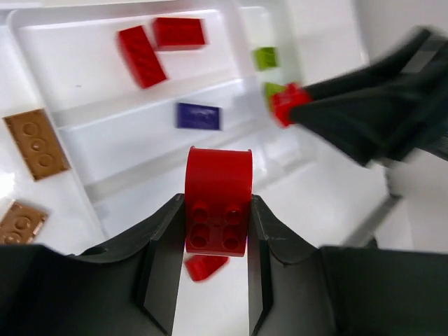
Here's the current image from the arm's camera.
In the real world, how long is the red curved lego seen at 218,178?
5.3 cm.
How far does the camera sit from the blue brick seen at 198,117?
36.2 cm.
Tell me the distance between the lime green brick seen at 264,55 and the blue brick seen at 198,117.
15.4 cm.
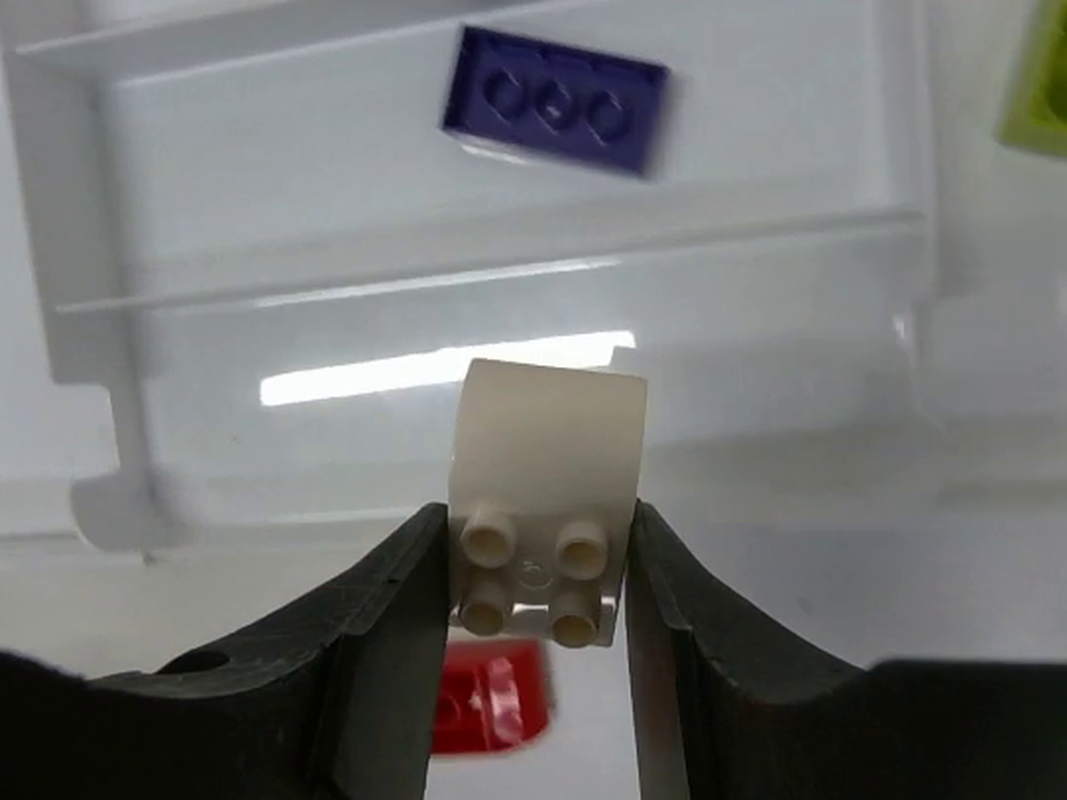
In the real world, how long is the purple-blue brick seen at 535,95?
6.4 cm.
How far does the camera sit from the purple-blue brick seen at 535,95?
23.1 cm.
